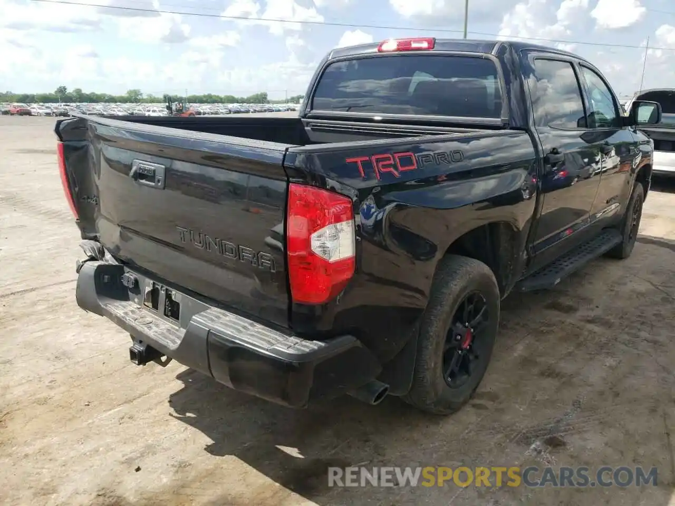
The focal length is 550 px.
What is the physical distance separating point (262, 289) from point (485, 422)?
1.58 meters

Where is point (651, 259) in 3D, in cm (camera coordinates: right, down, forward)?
(341, 7, 602)

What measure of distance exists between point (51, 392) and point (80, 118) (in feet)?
5.22

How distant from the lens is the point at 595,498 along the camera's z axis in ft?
8.13

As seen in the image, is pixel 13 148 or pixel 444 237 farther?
pixel 13 148

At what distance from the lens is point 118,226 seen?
2.92m

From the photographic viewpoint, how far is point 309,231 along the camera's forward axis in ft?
6.64

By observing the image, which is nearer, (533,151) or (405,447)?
(405,447)

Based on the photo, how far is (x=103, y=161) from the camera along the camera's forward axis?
2.88m

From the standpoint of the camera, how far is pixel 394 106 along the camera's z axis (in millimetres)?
3992

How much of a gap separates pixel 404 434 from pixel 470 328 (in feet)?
2.22

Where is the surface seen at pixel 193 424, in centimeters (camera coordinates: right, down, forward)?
(-78, 92, 298)

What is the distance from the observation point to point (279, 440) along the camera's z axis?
112 inches

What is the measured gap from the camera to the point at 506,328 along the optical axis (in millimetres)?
4227

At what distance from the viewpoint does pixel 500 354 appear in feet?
12.5

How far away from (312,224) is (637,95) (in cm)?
1071

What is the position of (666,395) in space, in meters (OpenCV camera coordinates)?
(1.98, 0.86, 3.31)

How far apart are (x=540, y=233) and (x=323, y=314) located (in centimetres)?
210

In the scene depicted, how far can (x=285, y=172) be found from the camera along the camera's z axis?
2025mm

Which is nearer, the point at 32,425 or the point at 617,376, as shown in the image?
the point at 32,425

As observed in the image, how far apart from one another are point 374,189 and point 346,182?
0.50 feet

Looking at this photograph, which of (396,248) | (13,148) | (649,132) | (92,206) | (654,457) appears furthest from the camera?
(13,148)

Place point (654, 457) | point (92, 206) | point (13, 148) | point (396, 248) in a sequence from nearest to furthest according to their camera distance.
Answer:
point (396, 248)
point (654, 457)
point (92, 206)
point (13, 148)
